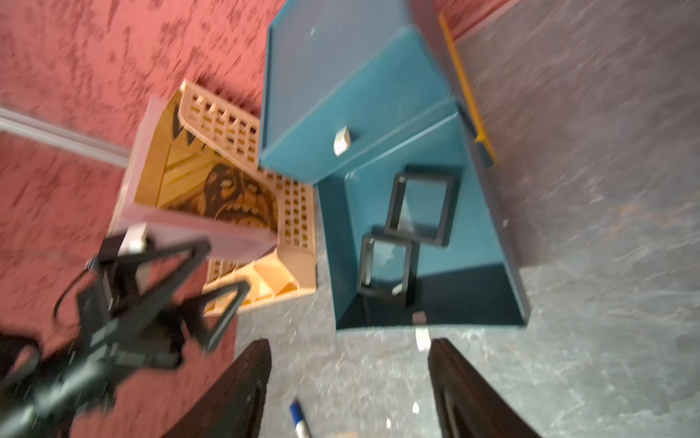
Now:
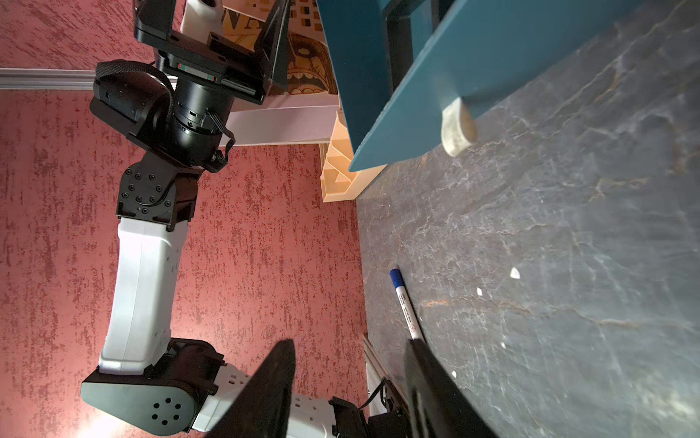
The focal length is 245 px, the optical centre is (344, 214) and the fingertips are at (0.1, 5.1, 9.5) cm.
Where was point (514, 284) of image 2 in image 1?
[415, 416]
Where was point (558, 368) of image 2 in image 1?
out of view
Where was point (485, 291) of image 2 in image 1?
[393, 422]
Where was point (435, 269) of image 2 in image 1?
[345, 403]
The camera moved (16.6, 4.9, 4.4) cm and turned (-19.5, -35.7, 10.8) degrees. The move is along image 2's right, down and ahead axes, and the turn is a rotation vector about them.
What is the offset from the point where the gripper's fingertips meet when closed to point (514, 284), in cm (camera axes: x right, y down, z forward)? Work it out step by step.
Match in image 1: (415, 416)
Lens distortion: small
Without the rotation = (415, 416) rotated by (19.5, 35.7, -10.8) degrees = (650, 330)
Disparity in x = 650 − 514 = 136 px
Pixels from centre = 650 − 344 = 306 px
Depth = (focal length × move right − pixels from centre × move ahead) ÷ disparity = (245 × 16.6 − 306 × 4.4) ÷ 136 = (4067 − 1346.4) ÷ 136 = 2720.6 ÷ 136 = 20.0 cm
Right of the camera ≈ 13.9 cm
Down from the camera ≈ 5.3 cm
Offset = (right, down, depth) − fingertips = (13.9, 5.3, 20.0) − (0.1, 5.1, 9.5) = (13.8, 0.2, 10.5) cm
Would the fingertips close on that exact spot? no
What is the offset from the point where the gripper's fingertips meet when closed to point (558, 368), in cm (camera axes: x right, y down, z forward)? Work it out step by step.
Match in image 1: out of view, so can't triangulate
Depth ≈ 16.7 cm
Right of the camera ≈ 14.6 cm
Down from the camera ≈ 9.8 cm
Offset = (right, down, depth) − fingertips = (14.6, 9.8, 16.7) − (0.1, 5.1, 9.5) = (14.5, 4.7, 7.2) cm
Would the fingertips close on that exact spot? no
